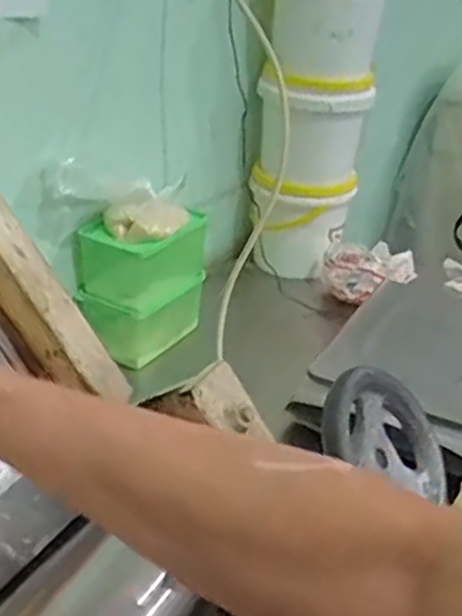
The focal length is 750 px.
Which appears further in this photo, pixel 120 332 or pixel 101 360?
pixel 120 332

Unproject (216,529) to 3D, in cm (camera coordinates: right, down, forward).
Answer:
(-0.7, 10.9, 36.3)

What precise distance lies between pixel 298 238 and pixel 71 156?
494 mm

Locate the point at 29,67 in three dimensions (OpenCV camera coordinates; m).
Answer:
(-0.249, -0.296, 0.941)

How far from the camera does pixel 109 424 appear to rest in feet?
1.261

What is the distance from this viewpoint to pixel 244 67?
4.060 ft

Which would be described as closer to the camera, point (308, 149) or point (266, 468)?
point (266, 468)

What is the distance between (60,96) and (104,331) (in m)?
0.348

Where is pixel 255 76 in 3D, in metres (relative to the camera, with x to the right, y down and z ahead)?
(0.040, -0.382, 1.271)

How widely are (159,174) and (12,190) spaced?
0.298m

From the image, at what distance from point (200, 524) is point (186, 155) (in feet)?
3.415

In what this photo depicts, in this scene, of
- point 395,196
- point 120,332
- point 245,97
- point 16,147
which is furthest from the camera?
point 395,196

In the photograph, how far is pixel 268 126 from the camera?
1.348 meters

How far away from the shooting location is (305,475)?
366mm

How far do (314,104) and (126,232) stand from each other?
433 mm

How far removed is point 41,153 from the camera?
1011mm

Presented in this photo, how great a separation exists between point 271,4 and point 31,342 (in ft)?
2.961

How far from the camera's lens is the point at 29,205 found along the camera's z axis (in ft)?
3.373

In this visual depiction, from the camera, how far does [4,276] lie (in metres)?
0.591

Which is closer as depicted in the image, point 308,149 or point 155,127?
point 155,127

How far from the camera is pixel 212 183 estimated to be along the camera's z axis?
1367mm

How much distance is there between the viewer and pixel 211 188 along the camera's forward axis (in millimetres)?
1372

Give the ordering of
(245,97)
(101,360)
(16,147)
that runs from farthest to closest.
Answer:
(245,97) → (16,147) → (101,360)
